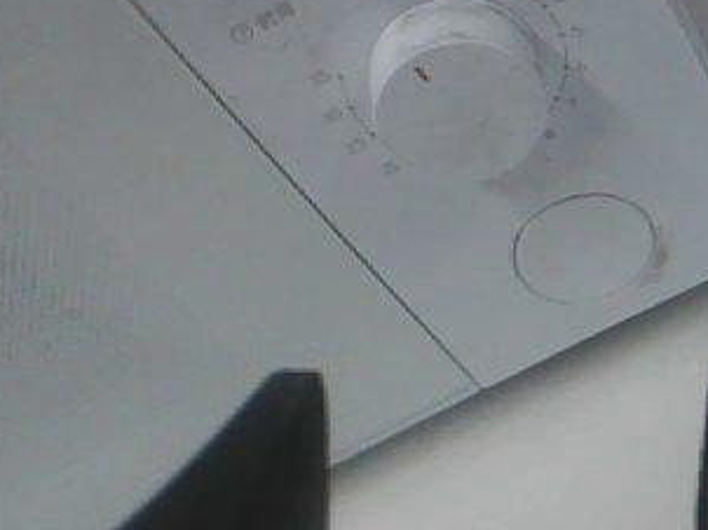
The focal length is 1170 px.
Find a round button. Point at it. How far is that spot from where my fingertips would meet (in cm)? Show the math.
Where the fingertips would meet: at (509, 452), depth: about 12.0 cm
Round button: at (584, 249), depth: about 28.9 cm
Ahead = object depth - fingertip depth = 28.9 - 12.0 = 16.9 cm
Right of the fingertips: about 1.9 cm
Down from the fingertips: about -0.6 cm
Straight-line distance = sqrt(ahead^2 + right^2 + down^2) = sqrt(16.9^2 + 1.9^2 + (-0.6)^2) = 17.0 cm
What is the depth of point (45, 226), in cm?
26.7
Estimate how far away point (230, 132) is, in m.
0.26
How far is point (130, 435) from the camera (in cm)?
30.7
